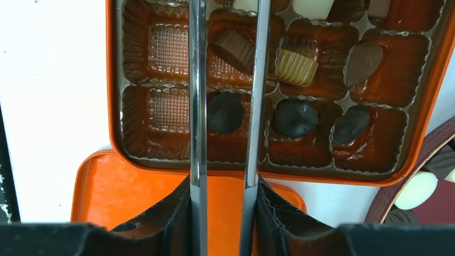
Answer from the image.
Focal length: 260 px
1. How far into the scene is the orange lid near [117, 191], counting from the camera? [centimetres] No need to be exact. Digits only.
21
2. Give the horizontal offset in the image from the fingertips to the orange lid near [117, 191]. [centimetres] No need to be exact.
9 to the left
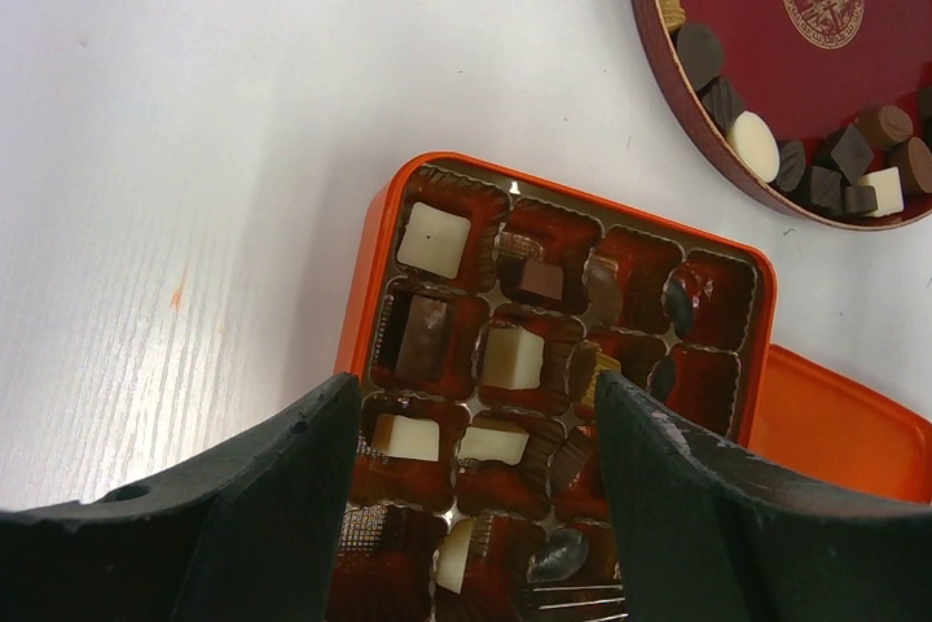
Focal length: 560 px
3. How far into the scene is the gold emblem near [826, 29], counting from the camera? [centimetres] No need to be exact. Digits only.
34
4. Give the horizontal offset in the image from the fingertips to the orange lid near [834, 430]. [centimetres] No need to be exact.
22 to the right
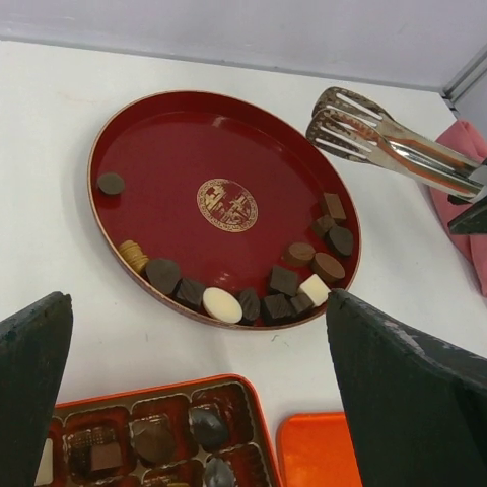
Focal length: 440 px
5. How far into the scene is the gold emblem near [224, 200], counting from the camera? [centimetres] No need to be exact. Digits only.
48
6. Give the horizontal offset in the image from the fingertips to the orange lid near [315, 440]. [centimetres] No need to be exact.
10 to the right
